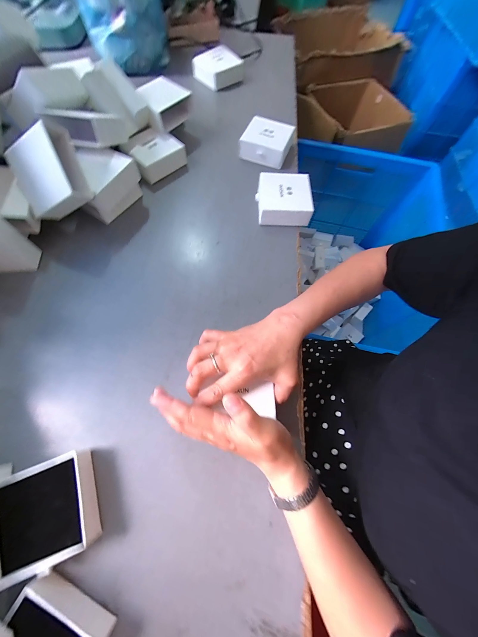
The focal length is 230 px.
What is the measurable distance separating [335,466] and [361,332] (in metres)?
0.871

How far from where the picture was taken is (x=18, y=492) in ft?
0.794

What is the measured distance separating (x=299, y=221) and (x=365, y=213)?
930mm

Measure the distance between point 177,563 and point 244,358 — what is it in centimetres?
22.9

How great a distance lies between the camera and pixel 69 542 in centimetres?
22.6

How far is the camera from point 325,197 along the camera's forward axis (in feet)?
3.617

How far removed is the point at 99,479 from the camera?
27.0cm

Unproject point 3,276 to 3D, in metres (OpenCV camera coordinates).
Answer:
(-0.379, -0.067, 0.368)

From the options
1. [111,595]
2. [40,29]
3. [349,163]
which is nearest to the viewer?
[111,595]

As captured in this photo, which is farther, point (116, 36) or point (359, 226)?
point (359, 226)

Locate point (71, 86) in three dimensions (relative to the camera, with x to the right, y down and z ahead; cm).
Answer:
(-28.3, -39.1, 38.6)

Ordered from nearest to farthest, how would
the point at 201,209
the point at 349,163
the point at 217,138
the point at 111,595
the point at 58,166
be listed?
1. the point at 111,595
2. the point at 58,166
3. the point at 201,209
4. the point at 217,138
5. the point at 349,163

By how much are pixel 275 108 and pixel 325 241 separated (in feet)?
2.144

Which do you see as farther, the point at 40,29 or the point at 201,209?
the point at 40,29

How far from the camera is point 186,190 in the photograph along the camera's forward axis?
0.472m

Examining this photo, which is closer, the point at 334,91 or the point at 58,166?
the point at 58,166

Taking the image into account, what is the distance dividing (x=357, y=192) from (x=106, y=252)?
1106mm

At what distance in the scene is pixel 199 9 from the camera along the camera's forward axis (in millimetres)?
659

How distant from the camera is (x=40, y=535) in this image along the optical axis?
230mm

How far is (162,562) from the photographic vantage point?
9.60 inches

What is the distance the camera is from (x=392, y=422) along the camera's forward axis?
8.92 inches

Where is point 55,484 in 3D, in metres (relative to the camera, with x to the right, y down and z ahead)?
(-0.195, 0.177, 0.244)

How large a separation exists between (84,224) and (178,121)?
339mm
